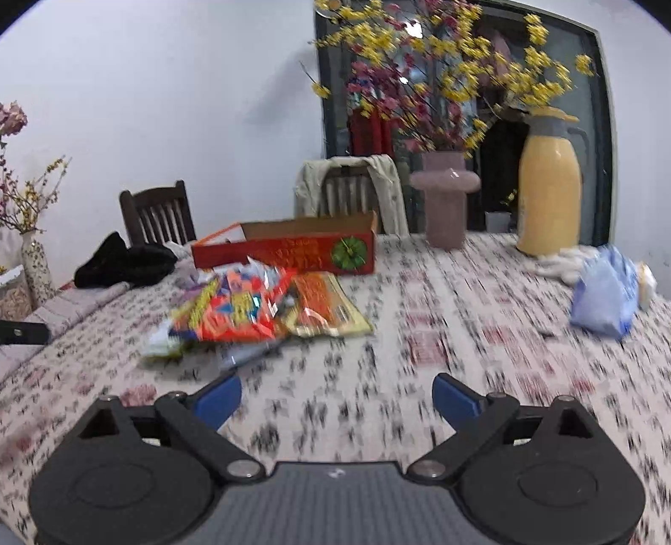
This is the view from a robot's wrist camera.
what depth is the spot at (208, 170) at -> The spot at (208, 170) has a depth from the camera of 156.3 centimeters.
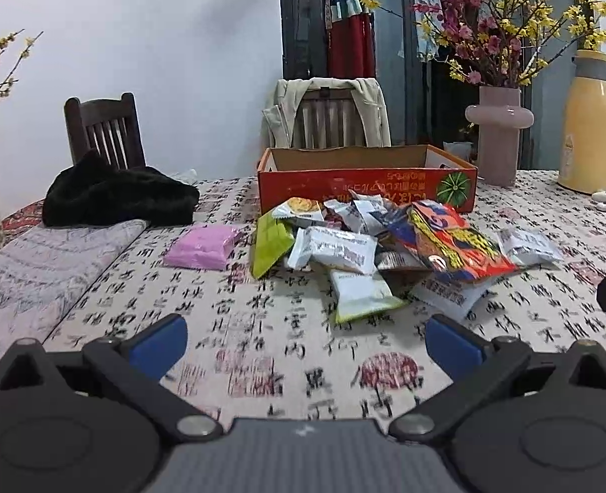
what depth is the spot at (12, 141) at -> The spot at (12, 141) has a depth from the camera of 58.9 centimeters.
